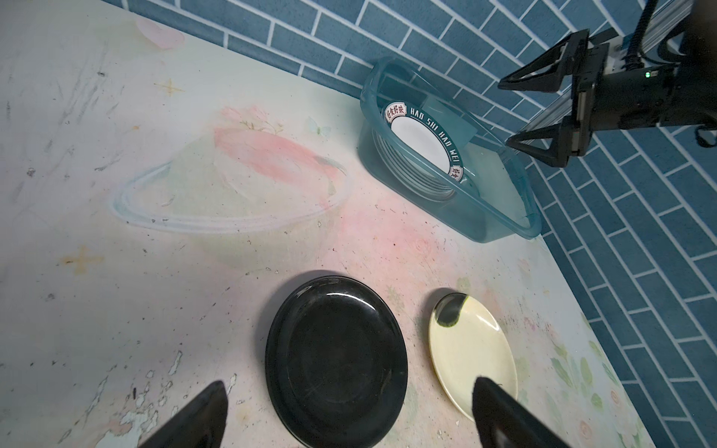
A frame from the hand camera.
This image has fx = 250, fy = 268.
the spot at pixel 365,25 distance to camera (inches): 16.5
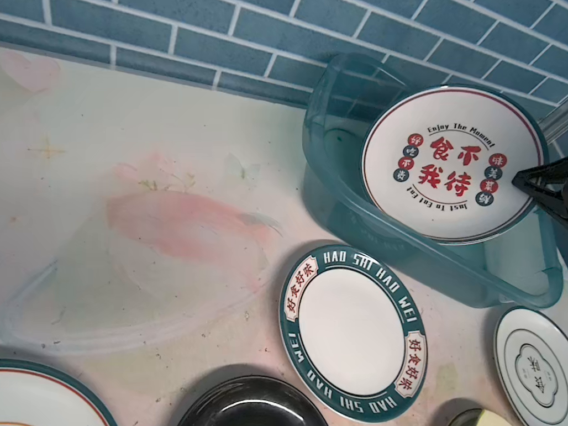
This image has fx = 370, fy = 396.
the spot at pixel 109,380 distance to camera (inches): 11.0
